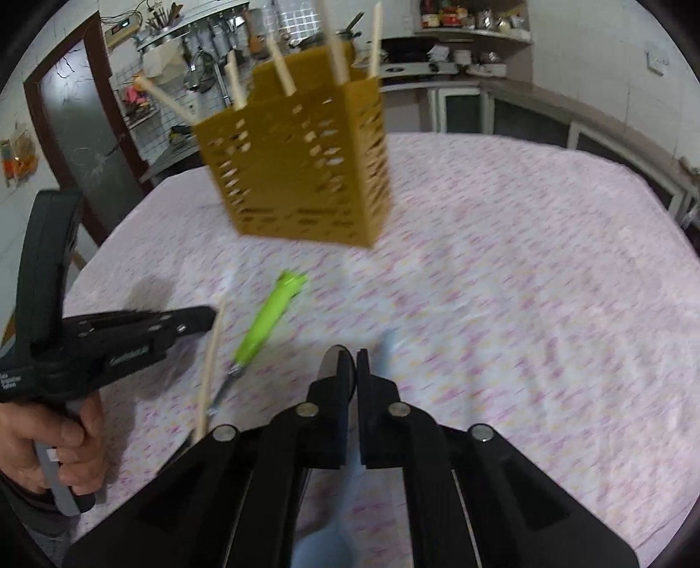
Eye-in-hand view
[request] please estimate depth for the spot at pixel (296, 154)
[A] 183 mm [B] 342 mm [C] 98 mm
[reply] A
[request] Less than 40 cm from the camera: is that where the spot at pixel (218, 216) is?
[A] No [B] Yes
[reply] B
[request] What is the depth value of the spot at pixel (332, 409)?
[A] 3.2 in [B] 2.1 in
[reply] A
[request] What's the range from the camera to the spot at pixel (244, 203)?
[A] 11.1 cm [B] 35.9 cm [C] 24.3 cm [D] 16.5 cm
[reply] C
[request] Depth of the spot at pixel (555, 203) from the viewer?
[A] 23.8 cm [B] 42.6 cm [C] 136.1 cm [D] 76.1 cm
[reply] A
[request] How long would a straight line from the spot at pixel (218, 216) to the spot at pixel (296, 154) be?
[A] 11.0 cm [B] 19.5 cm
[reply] B
